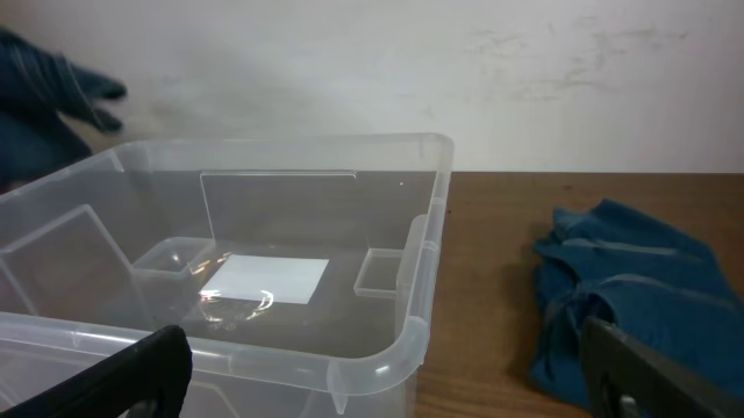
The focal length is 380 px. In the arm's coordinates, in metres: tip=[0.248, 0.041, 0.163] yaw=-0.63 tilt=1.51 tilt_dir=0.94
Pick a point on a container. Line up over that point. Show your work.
Container: at (254, 242)
Going straight down, the gripper lands: below the picture
Gap right in the picture ≈ -0.161 m
Gap up in the picture ≈ 0.331 m
Picture right, in the arm's axes = (cos(yaw), sin(yaw)) = (cos(-0.63), sin(-0.63)) = (0.808, -0.589)
Picture up, in the arm's axes = (-sin(yaw), cos(yaw)) = (0.589, 0.808)
Move = gap right × picture right + gap up × picture up = -0.161 × (0.808, -0.589) + 0.331 × (0.589, 0.808) = (0.065, 0.362) m
Target = tip + move = (0.248, 0.041) + (0.065, 0.362) = (0.313, 0.403) m
Length of the move = √(0.065² + 0.362²) = 0.368 m
Lined up already (within 0.02 m)? 0.368 ≥ 0.02, so no
